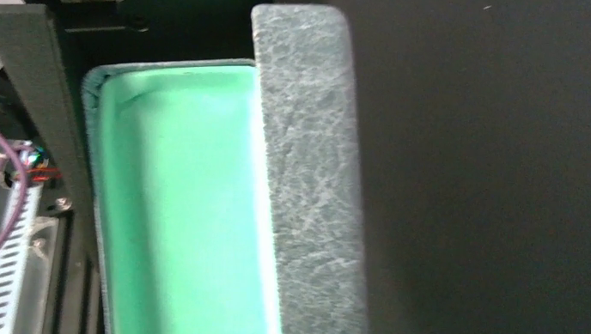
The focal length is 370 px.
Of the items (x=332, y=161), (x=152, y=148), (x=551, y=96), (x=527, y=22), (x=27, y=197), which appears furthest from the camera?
(x=527, y=22)

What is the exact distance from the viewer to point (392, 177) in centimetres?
38.8

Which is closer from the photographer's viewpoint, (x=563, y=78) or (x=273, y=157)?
(x=273, y=157)

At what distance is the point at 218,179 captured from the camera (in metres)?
0.125

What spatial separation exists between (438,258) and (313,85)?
1.009 ft

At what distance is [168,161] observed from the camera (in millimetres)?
124

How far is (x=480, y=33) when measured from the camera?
1.567ft

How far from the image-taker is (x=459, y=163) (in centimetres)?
38.5

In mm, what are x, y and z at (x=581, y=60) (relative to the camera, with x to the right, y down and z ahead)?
(333, -124, 431)

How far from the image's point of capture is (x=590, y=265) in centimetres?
31.6

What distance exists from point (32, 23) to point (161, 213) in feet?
0.226

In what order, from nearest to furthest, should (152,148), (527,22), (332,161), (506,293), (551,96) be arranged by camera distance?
(332,161) < (152,148) < (506,293) < (551,96) < (527,22)

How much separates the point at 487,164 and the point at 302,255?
14.13 inches

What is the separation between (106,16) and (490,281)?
0.340 meters

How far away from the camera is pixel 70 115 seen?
11.4 centimetres

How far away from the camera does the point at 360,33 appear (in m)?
0.511

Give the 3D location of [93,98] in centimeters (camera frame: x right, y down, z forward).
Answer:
(-6.5, -2.2, 11.8)

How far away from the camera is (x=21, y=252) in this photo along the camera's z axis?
404mm

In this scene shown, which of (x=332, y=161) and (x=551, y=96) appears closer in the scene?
(x=332, y=161)

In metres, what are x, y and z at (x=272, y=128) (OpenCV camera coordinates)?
(-0.005, -0.008, 0.077)

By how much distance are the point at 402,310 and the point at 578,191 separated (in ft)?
0.669

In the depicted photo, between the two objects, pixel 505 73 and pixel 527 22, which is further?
pixel 527 22

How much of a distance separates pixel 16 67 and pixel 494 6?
560mm
